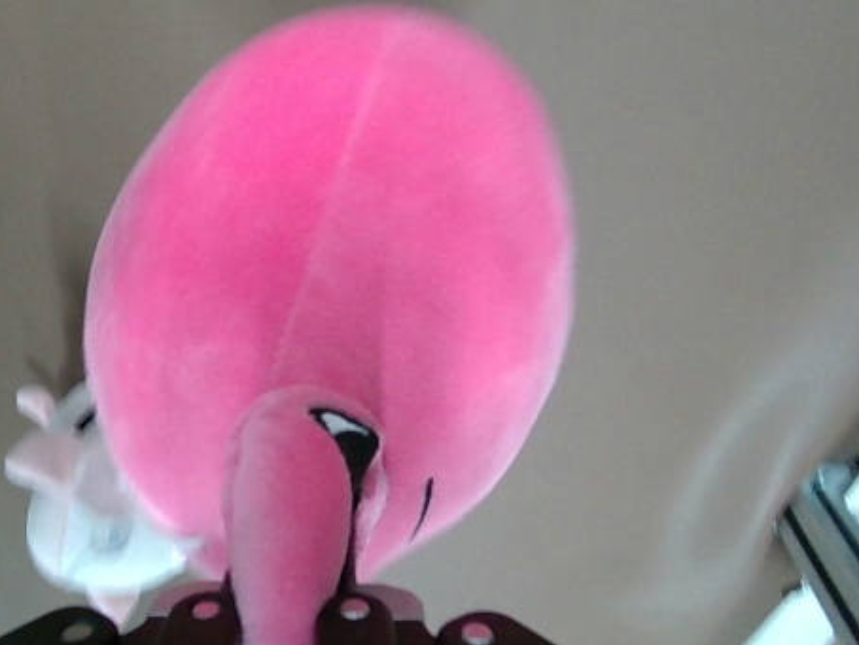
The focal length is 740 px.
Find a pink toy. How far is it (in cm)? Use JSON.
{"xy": [330, 288], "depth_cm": 22.3}
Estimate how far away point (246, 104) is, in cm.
25.1
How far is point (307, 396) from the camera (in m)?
0.21
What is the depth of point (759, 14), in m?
0.39
